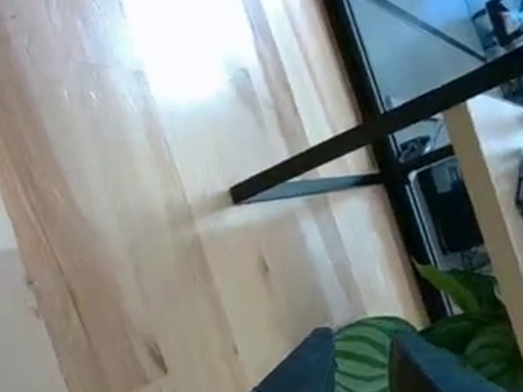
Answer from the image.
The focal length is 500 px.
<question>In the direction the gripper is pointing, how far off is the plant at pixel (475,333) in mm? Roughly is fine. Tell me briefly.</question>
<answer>Roughly 156 mm.</answer>
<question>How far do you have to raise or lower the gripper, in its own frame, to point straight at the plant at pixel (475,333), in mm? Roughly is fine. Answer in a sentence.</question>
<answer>The gripper should go 78 mm down.</answer>
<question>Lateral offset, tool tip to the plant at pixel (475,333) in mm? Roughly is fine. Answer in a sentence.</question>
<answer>That's 74 mm to the right.</answer>
